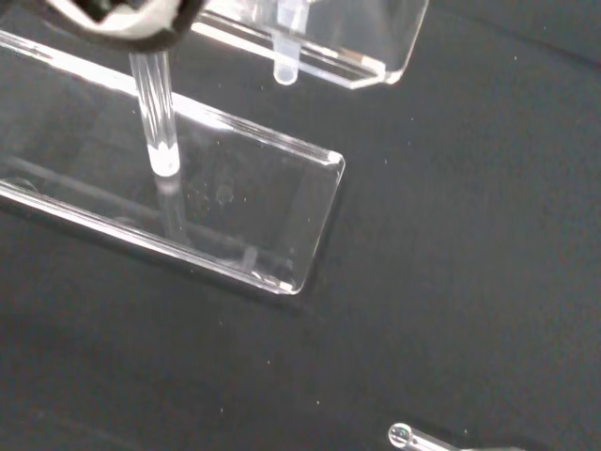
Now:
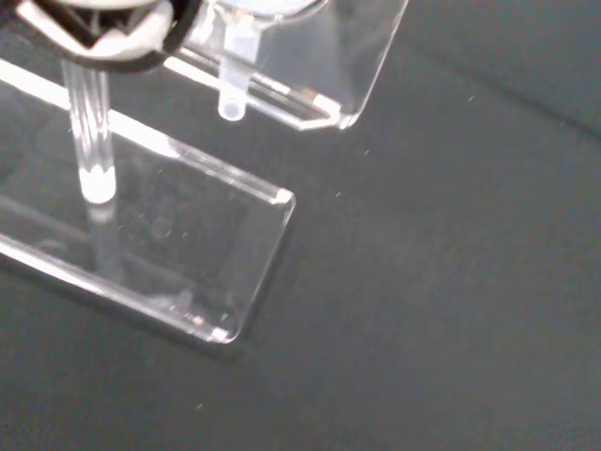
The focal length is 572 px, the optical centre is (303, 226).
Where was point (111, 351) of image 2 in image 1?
[190, 308]
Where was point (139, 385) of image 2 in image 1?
[217, 336]
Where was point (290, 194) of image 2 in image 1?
[340, 156]
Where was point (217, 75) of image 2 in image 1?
[271, 47]
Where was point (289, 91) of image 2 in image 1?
[338, 55]
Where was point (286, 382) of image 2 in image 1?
[349, 329]
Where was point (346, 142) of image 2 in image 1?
[390, 101]
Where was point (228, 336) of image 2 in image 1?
[293, 289]
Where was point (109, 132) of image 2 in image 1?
[172, 111]
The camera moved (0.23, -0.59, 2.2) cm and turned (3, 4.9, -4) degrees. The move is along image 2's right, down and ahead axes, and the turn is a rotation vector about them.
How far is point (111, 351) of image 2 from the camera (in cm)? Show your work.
Match in image 1: (190, 308)
Lens distortion: small
Without the rotation = (190, 308) rotated by (-3, -4.9, 4) degrees = (130, 331)
Parallax in y = 331 - 351 = -20 px
Pixels from centre = 331 - 226 = 105 px
Depth = (focal length * move down - pixels from centre * move ahead) / parallax = (572 * (-0.59) - 105 * 2.2) / (-20) = (-337.48 - 231) / (-20) = -568.48 / (-20) = 28.4 cm
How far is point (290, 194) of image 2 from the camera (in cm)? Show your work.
Match in image 1: (340, 156)
Lens distortion: small
Without the rotation = (340, 156) rotated by (-3, -4.9, 4) degrees = (295, 187)
Parallax in y = 187 - 194 = -7 px, too small to triangulate
Estimated depth: about 34.7 cm
